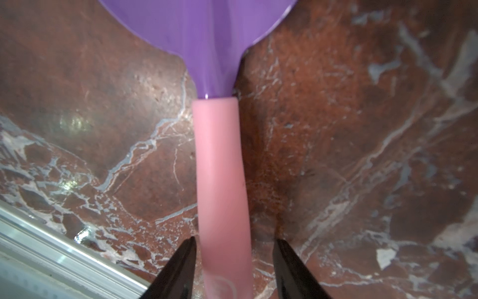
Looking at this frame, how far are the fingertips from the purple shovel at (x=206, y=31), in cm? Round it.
Roughly 10 centimeters.
